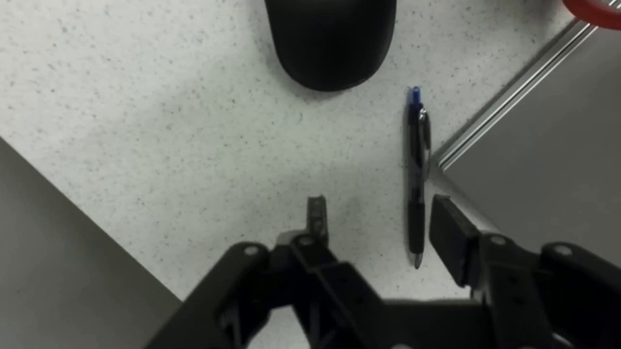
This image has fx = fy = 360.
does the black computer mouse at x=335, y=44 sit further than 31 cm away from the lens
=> no
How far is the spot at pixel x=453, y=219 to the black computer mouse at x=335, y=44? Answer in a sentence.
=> That's roughly 9.6 cm.
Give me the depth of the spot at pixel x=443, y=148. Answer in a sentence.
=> It's 23.2 cm away.
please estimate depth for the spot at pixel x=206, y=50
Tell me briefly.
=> Depth: 18.1 cm.
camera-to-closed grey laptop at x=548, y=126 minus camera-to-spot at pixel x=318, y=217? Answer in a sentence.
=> The closed grey laptop at x=548, y=126 is farther by 8.4 cm.
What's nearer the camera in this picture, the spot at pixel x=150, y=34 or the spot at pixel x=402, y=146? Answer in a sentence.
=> The spot at pixel x=150, y=34 is closer.
